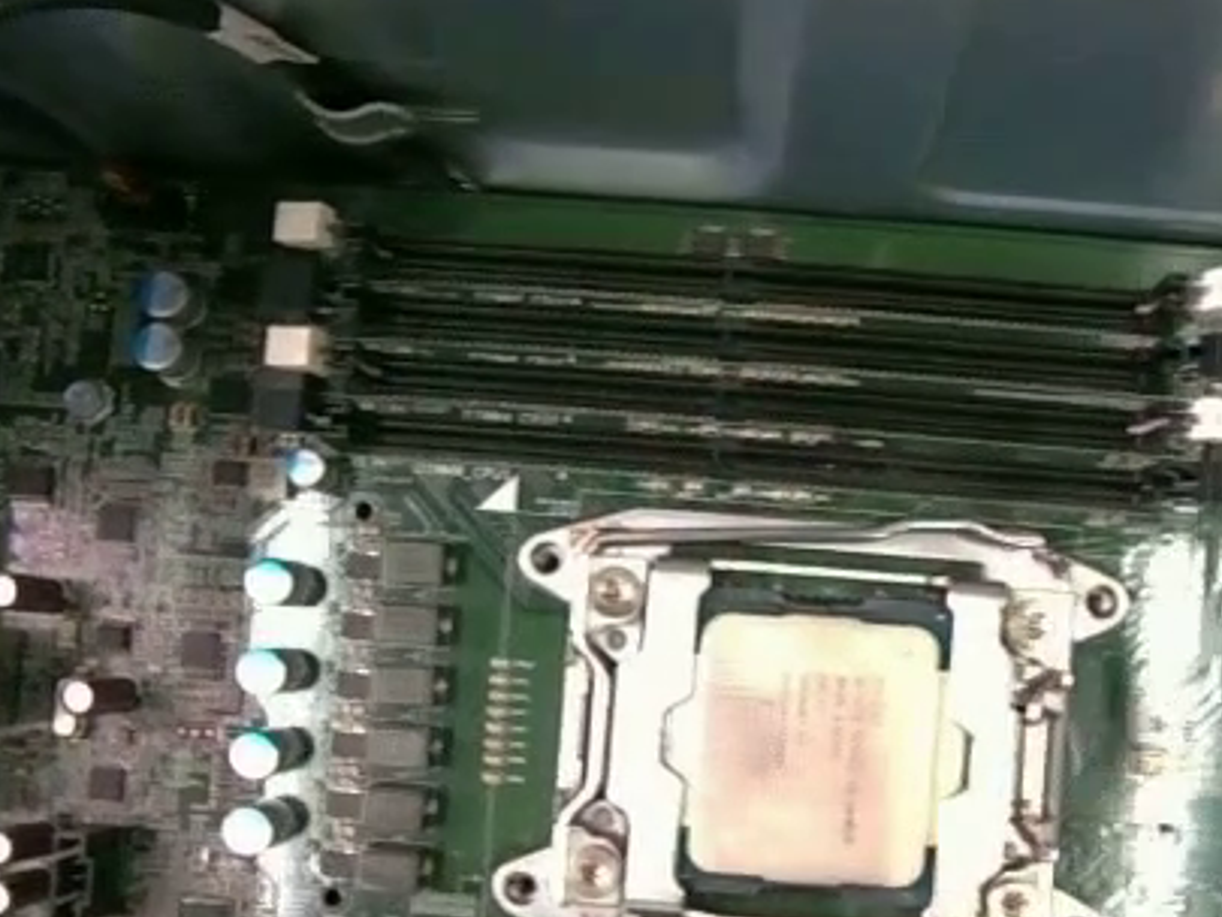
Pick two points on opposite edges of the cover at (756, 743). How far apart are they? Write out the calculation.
Physical span ≈ 8.4 cm
Endpoints: (558, 733), (1064, 759)
Span in pixels = √((1064 - 558)² + (759 - 733)²) = 507 px
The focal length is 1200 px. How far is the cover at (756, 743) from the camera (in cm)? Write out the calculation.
Depth = focal length × physical span / span in pixels = 1200 × 8.4 / 507 = 19.9 cm
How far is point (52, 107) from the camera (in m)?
0.18
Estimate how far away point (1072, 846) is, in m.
0.20
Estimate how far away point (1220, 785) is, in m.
0.20
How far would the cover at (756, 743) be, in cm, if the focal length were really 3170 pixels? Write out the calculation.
Depth = focal length × physical span / span in pixels = 3170 × 8.4 / 507 = 52.5 cm
